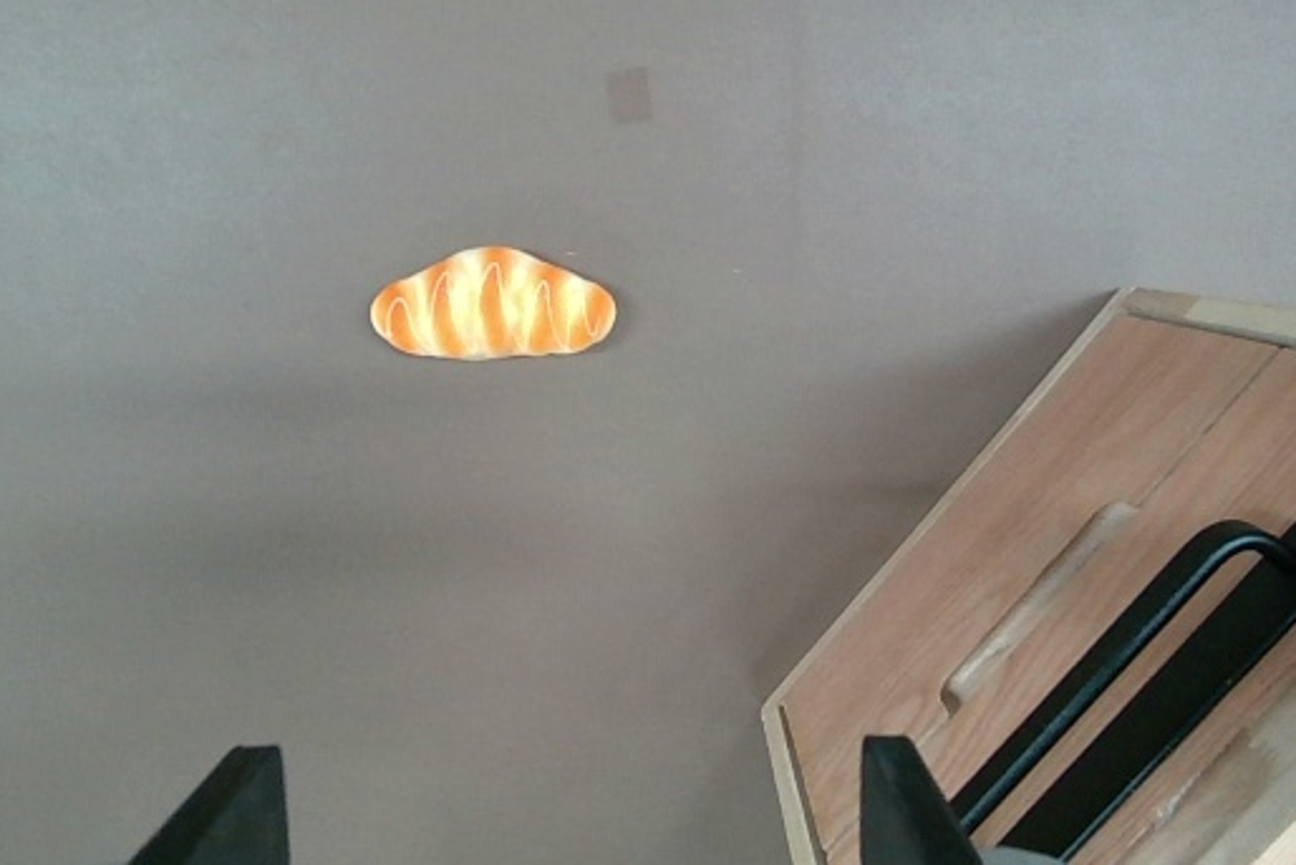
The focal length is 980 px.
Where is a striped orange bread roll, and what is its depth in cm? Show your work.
Location: (490, 301)
Edge pixels: (374, 303), (613, 303)
Size in the image = 613 - 374 = 239 px
Real size ≈ 13.4 cm
Depth = focal length * real size / size in the image = 980 * 13.4 / 239 = 54.9 cm
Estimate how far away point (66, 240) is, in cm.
56.5
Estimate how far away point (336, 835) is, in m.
0.632
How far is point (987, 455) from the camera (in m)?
0.572
